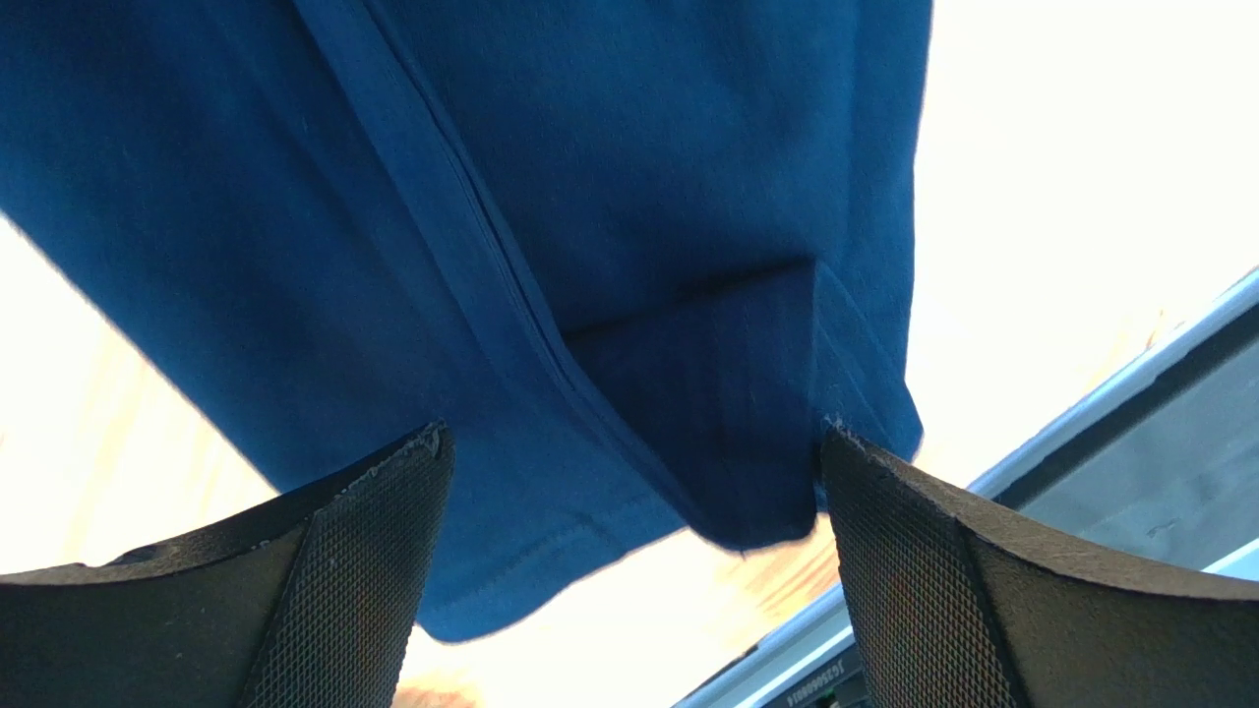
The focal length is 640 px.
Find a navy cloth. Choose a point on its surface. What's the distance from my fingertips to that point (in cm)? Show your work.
Where the fingertips would meet: pixel (635, 442), depth ~ 14.9 cm
Navy cloth: pixel (526, 219), depth ~ 13.2 cm
Forward = object depth - fingertip depth = 13.2 - 14.9 = -1.7 cm
Right of the fingertips ~ -2.2 cm
Down from the fingertips ~ -4.8 cm
Straight-line distance = sqrt(forward**2 + right**2 + down**2) = sqrt((-1.7)**2 + (-2.2)**2 + (-4.8)**2) = 5.5 cm
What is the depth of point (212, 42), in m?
0.106
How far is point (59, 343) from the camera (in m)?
0.132
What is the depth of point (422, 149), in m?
0.120
